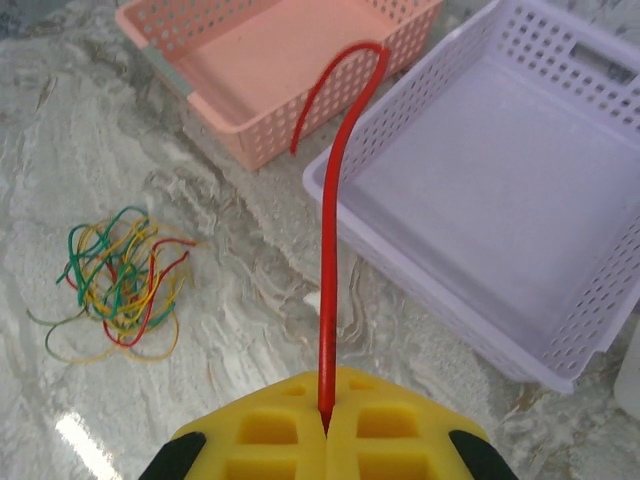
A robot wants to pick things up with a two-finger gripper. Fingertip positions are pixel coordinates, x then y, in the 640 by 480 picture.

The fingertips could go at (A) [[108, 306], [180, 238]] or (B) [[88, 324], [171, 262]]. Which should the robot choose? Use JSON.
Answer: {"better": "B", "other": "finger_hits_object"}

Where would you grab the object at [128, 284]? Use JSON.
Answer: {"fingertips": [[91, 322], [167, 259]]}

